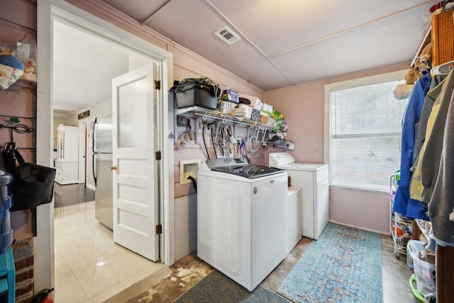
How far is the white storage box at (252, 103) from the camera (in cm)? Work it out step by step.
Edges: (238, 95), (262, 104)
Real span ≈ 31.4 cm
Span in the image = √((262 - 238)² + (104 - 95)²) = 26 px
Focal length ≈ 190 px
Depth = focal length · real span / span in the image = 190 · 31.4 / 26 = 229.5 cm
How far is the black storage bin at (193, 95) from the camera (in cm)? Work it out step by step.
Edges: (174, 96), (217, 97)
Real span ≈ 38.3 cm
Span in the image = √((217 - 174)² + (97 - 96)²) = 43 px
Depth = focal length · real span / span in the image = 190 · 38.3 / 43 = 169.2 cm
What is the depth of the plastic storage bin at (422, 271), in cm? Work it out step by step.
Edges: (415, 240), (430, 293)
Real span ≈ 38.9 cm
Span in the image = √((430 - 415)² + (293 - 240)²) = 55 px
Depth = focal length · real span / span in the image = 190 · 38.9 / 55 = 134.4 cm
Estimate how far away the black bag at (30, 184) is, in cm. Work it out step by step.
Edges: (16, 149), (16, 211)
Real span ≈ 32.4 cm
Span in the image = 211 - 149 = 62 px
Depth = focal length · real span / span in the image = 190 · 32.4 / 62 = 99.3 cm
